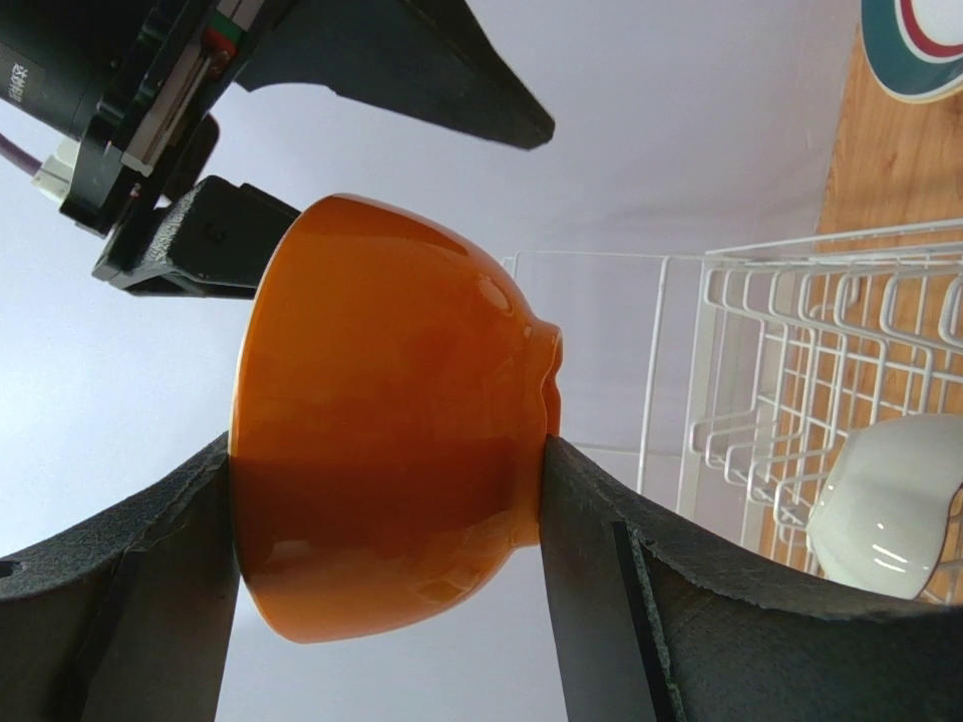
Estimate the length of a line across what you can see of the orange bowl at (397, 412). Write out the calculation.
True size ≈ 9.3 cm
Opposite edges: (362, 633), (425, 221)
Size in pixels = √((425 − 362)² + (633 − 221)²) = 417 px
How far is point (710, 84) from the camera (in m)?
0.527
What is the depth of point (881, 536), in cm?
25.6
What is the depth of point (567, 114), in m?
0.552
